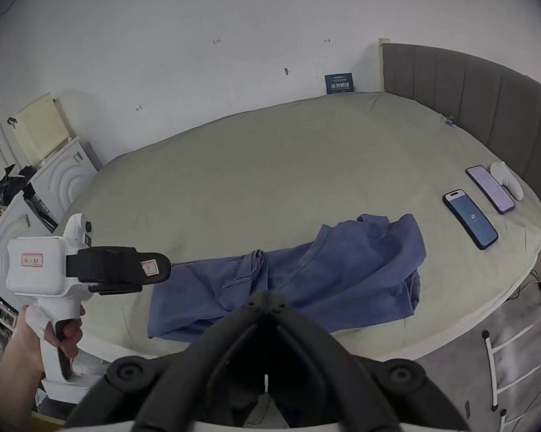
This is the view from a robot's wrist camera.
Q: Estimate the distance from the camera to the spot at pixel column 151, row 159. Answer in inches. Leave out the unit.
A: 34.5
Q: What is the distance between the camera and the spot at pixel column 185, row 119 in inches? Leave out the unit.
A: 42.6
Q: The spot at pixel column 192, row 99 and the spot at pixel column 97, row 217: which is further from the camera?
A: spot at pixel column 192, row 99
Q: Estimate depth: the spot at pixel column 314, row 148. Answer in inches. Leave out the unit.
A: 21.6
